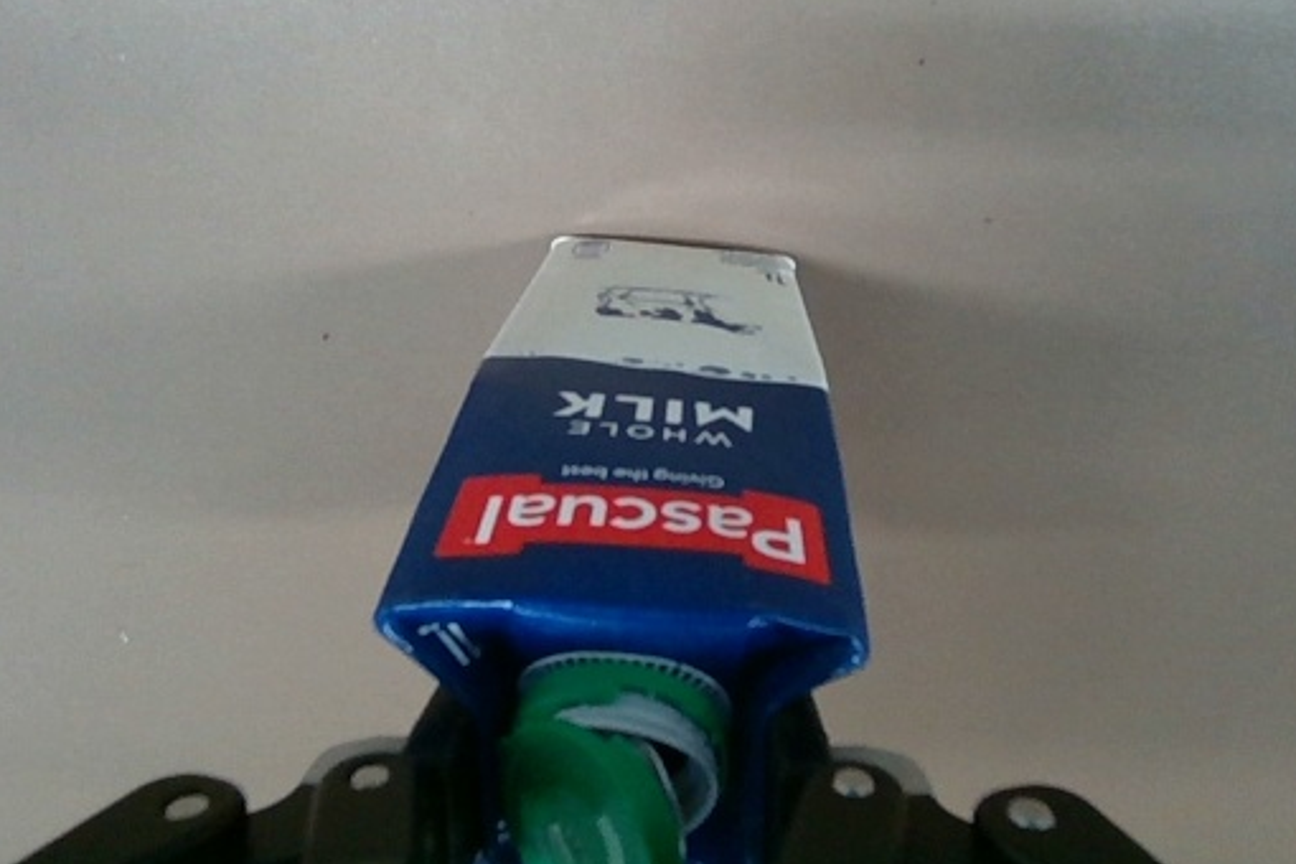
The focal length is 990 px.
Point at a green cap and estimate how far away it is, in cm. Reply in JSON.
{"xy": [593, 822], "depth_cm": 12.3}
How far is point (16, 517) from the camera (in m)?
0.354
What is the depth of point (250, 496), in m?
0.348
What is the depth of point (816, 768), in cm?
12.1
